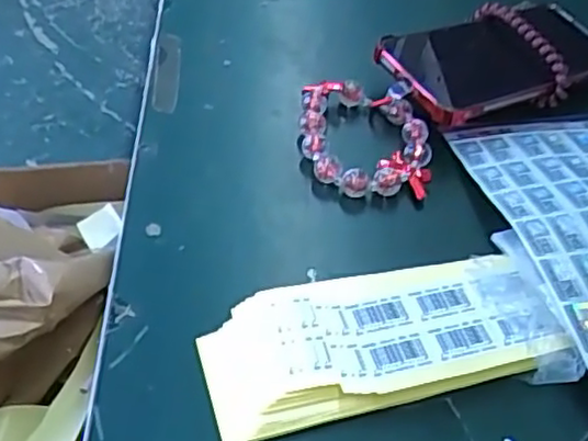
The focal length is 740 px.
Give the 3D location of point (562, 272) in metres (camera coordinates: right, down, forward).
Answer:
(0.131, 0.025, 0.357)

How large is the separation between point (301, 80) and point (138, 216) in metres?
0.159

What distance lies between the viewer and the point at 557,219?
380mm

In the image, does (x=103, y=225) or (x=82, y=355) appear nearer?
(x=82, y=355)

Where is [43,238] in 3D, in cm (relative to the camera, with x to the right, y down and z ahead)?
(-33.3, 2.4, 98.4)

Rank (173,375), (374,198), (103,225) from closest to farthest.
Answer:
1. (173,375)
2. (374,198)
3. (103,225)

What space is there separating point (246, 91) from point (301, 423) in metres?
0.230

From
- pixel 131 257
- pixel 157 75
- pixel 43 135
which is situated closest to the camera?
pixel 131 257

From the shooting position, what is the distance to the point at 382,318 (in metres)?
0.342

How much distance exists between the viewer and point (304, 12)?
20.89 inches

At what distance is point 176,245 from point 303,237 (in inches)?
2.60

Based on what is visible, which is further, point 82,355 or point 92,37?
point 92,37

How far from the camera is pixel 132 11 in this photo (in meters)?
1.863

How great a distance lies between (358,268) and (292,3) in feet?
0.815

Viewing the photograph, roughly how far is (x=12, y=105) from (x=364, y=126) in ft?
4.163

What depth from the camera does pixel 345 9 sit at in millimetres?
543

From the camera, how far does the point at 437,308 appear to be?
350 millimetres

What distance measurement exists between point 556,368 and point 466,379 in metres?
0.041

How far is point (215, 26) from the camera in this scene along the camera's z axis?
0.500 metres

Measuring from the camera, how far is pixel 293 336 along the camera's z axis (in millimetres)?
334

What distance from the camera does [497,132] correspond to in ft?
1.489

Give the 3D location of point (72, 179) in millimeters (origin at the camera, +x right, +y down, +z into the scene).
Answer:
(-309, -58, 1035)

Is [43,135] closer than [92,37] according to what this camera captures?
Yes
